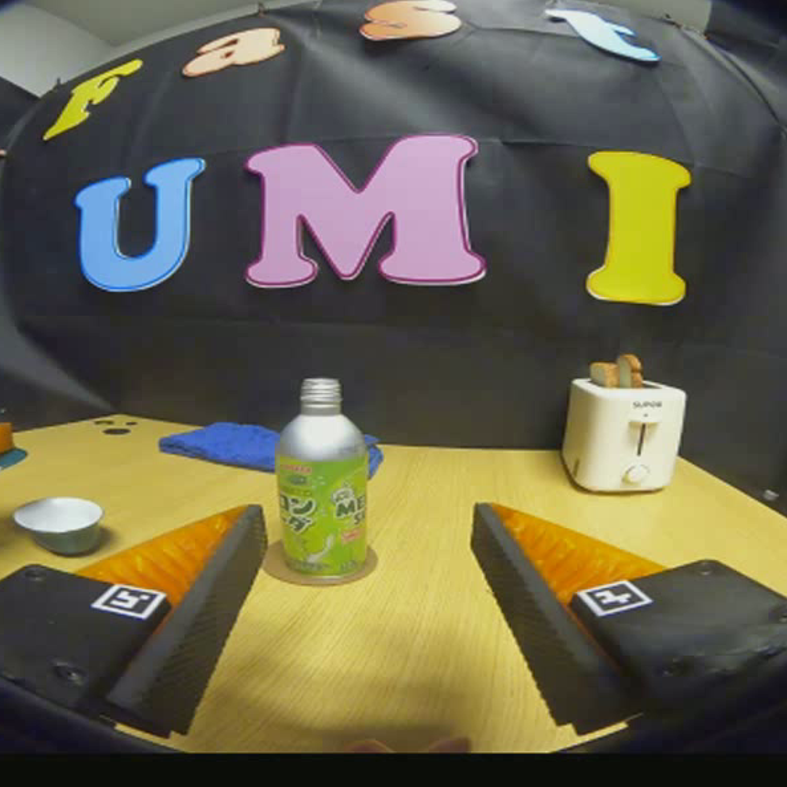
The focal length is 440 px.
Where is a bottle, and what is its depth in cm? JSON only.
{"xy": [320, 445], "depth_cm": 32.9}
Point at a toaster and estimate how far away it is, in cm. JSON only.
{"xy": [621, 418], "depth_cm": 47.4}
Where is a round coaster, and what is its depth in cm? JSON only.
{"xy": [320, 581], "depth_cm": 32.4}
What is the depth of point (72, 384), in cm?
89.8
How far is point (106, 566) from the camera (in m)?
0.09
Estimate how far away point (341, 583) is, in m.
0.32
